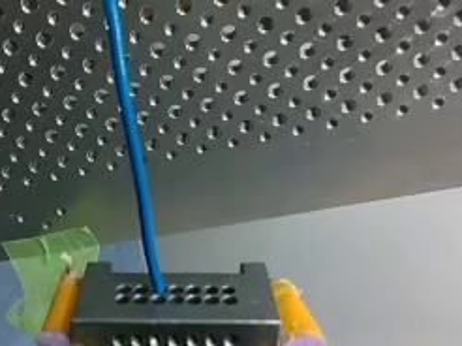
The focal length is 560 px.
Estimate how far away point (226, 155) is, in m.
0.361
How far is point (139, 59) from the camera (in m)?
0.320
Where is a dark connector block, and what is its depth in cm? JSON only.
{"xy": [177, 318], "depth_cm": 10.8}
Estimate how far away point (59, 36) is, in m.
0.313
